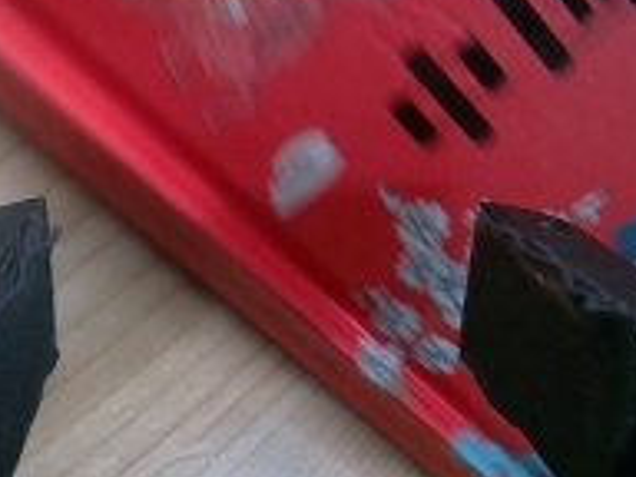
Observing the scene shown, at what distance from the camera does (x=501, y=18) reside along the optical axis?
98mm

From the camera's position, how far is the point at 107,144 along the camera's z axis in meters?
0.091

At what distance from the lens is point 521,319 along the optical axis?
89mm

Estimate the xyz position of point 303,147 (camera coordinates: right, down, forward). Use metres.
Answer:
(-0.002, -0.013, 0.103)

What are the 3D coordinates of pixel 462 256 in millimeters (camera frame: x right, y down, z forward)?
(21, 3, 112)

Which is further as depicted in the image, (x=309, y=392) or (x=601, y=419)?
(x=309, y=392)

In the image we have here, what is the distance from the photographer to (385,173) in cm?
10.6

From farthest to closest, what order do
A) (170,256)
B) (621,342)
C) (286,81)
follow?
(170,256), (286,81), (621,342)

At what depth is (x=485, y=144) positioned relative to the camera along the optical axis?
10.5 cm

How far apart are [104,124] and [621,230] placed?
75 mm

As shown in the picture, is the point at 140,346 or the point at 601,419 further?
the point at 140,346

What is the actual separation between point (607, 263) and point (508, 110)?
28mm

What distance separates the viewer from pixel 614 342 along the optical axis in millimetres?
74

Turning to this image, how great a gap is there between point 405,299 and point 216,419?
3.7 cm

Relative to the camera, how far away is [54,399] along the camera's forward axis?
0.331ft

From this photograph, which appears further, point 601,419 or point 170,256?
point 170,256

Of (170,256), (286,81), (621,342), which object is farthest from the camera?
(170,256)

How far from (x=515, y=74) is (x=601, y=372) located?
0.143 feet

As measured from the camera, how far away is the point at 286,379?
5.14 inches

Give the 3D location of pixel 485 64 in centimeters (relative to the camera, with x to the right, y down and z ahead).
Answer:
(2.1, -2.3, 10.1)

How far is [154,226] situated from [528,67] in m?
0.058

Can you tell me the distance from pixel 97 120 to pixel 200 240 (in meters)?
0.023

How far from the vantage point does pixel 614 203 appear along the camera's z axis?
0.110 metres
